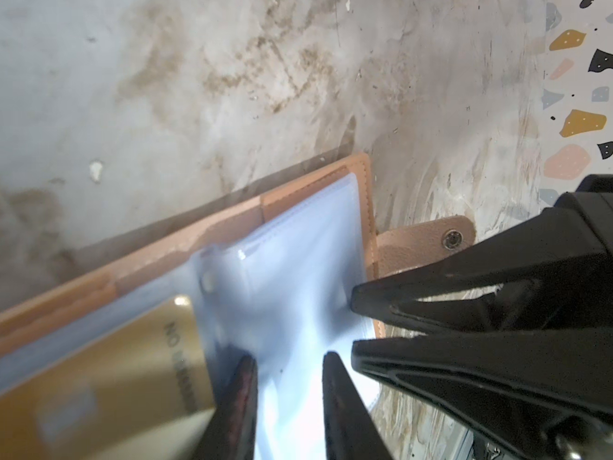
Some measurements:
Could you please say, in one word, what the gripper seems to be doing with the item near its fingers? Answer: Grasping
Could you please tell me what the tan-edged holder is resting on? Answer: A stained grey surface
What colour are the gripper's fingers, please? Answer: Black
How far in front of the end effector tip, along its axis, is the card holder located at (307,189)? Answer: 3.8 cm
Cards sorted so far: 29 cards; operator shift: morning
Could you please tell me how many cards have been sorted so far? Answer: So far, 29 cards have been sorted.
